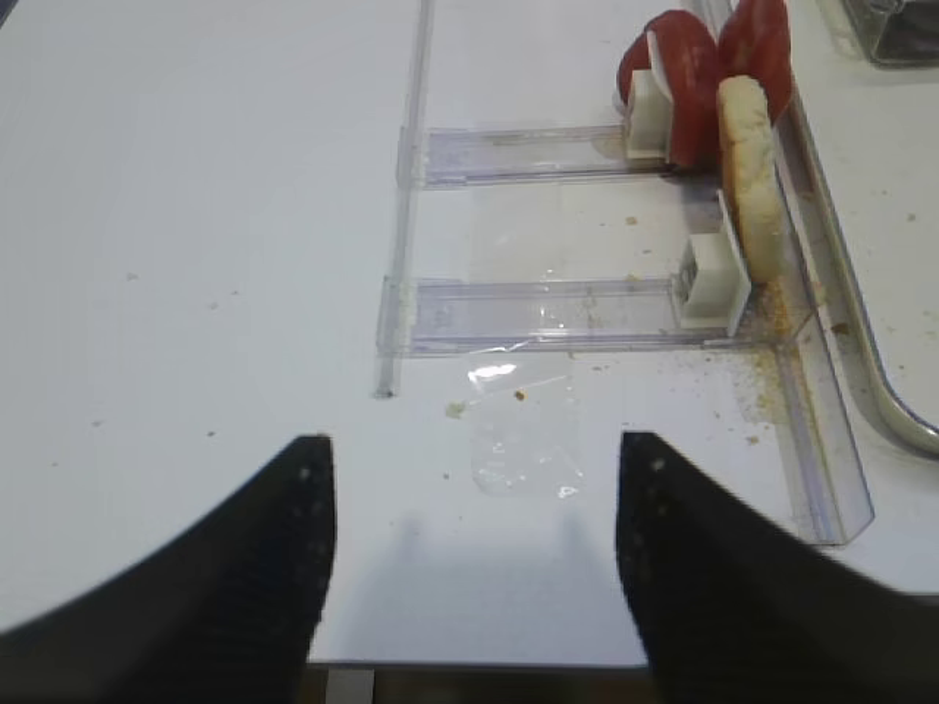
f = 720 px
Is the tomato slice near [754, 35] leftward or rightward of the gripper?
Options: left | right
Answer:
right
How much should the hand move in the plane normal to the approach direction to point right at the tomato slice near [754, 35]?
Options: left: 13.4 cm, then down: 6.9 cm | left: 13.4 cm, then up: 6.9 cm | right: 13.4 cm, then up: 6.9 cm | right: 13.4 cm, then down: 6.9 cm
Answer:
right: 13.4 cm, then up: 6.9 cm
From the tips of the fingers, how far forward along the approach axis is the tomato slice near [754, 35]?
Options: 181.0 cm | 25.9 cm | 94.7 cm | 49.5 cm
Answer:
25.9 cm
